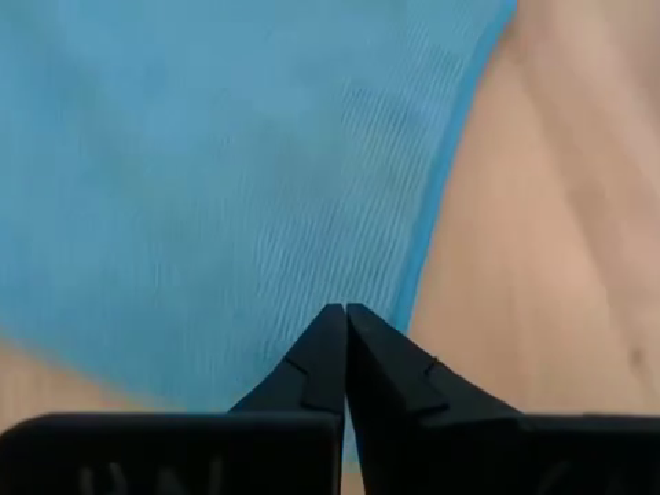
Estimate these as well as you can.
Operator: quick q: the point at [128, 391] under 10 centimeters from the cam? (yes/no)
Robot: No.
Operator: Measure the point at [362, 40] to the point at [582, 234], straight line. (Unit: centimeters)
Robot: 10.7 centimeters.
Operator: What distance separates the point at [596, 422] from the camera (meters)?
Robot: 0.037 meters.
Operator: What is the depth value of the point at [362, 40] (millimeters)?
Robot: 174 millimeters.
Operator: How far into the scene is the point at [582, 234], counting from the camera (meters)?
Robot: 0.158 meters.
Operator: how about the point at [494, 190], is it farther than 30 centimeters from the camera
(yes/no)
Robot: No.
